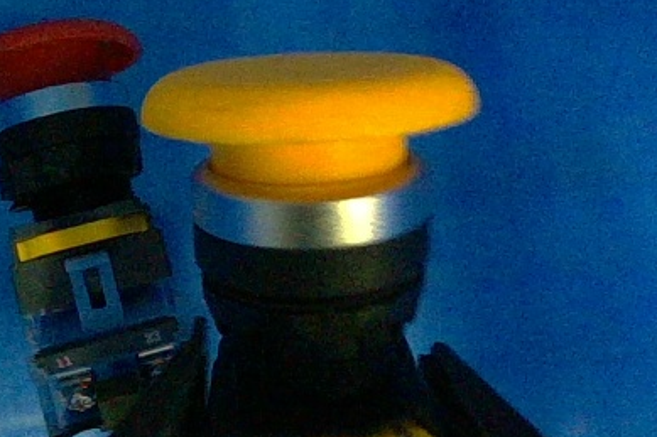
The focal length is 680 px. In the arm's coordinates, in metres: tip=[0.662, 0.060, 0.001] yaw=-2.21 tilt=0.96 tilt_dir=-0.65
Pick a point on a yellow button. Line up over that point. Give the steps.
Yellow button: at (309, 189)
Spot straight below the gripper: (311, 364)
Error right in the image: about -0.003 m
Error up in the image: about 0.013 m
Image right, in the arm's axes = (cos(yaw), sin(yaw)) = (cos(-2.21), sin(-2.21)) = (-0.597, -0.803)
Image up, in the arm's axes = (-sin(yaw), cos(yaw)) = (0.803, -0.597)
Move = error right * image right + error up * image up = -0.003 * (-0.597, -0.803) + 0.013 * (0.803, -0.597) = (0.012, -0.005) m
Target = tip + move = (0.662, 0.060) + (0.012, -0.005) = (0.674, 0.055) m
Length of the move = sqrt(0.012^2 + (-0.005)^2) = 0.013 m
Lined up before the move (within 0.02 m)? 0.013 < 0.02, so yes
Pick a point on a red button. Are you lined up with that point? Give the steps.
Red button: at (65, 162)
Spot straight below the gripper: (311, 364)
Error right in the image: about -0.048 m
Error up in the image: about 0.044 m
Image right, in the arm's axes = (cos(yaw), sin(yaw)) = (cos(-2.21), sin(-2.21)) = (-0.597, -0.803)
Image up, in the arm's axes = (-sin(yaw), cos(yaw)) = (0.803, -0.597)
Move = error right * image right + error up * image up = -0.048 * (-0.597, -0.803) + 0.044 * (0.803, -0.597) = (0.064, 0.012) m
Target = tip + move = (0.662, 0.060) + (0.064, 0.012) = (0.726, 0.072) m
Length of the move = sqrt(0.064^2 + 0.012^2) = 0.065 m
Lined up (within 0.02 m)? 0.065 >= 0.02, so no
